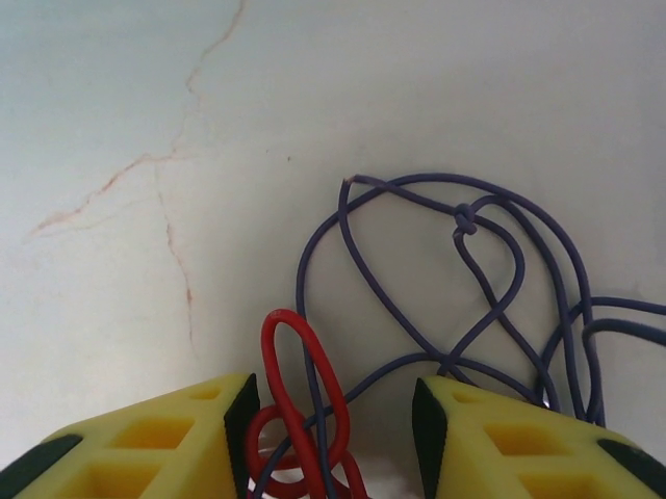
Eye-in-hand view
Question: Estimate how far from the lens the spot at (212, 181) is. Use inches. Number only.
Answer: 3.8

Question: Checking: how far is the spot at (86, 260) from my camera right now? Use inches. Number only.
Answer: 4.1

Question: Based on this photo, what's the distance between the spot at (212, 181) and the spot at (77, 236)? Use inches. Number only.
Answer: 1.5

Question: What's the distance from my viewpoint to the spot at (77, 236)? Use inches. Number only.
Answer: 4.1

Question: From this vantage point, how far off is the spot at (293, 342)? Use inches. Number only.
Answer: 3.8

